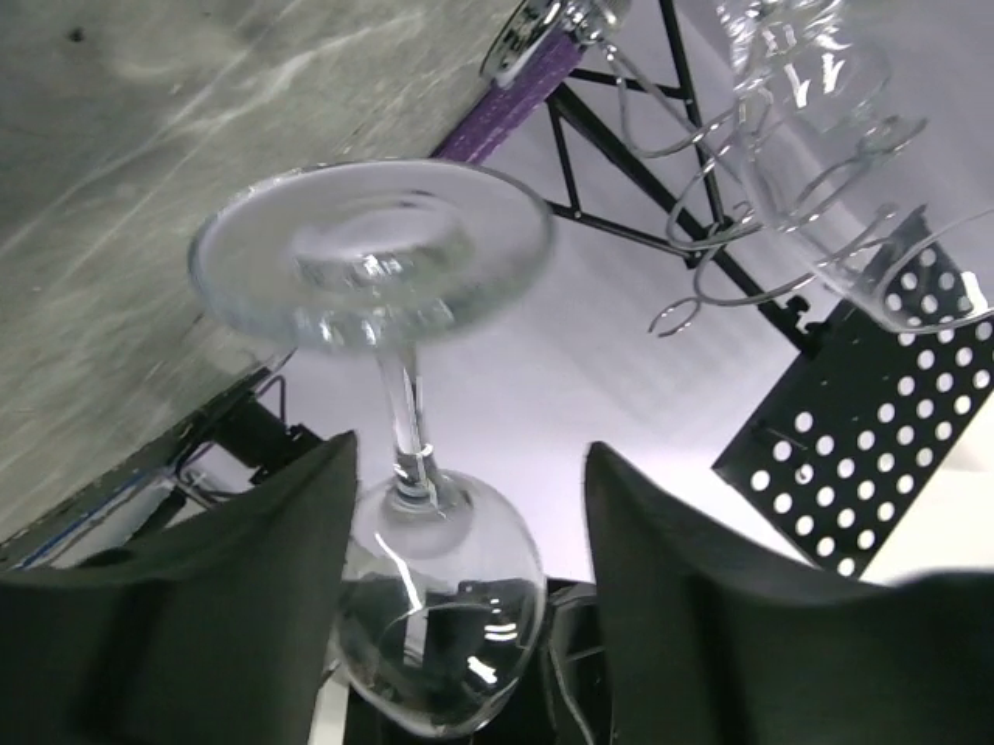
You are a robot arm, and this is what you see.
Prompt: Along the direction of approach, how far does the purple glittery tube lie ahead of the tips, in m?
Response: 0.43

